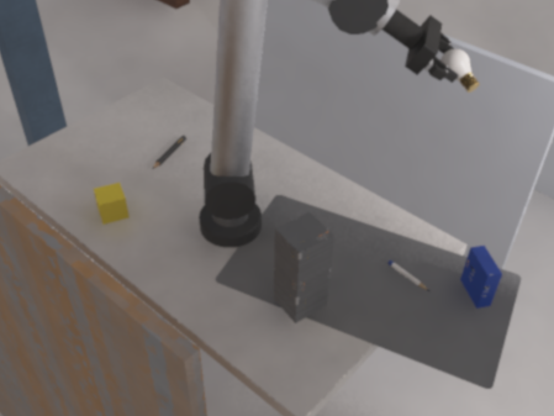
**The spot at (217, 106) vs the cube at (111, 203): is the first one nearer the camera?**
yes

**Guess how far the bulb at (460, 68) is from the lens. [centimetres] Roughly is fine.**
112

**the depth at the box at (480, 277)? [centimetres] Roughly is fine.**
117

**More than 60cm between the camera and the spot at (475, 275)?**
yes

**Between the cube at (111, 203) and the bulb at (460, 68), what's the distance? [centimetres] Roughly is fine.**
72

**is the spot at (209, 203) nearer to camera compared to the spot at (330, 5)**
no

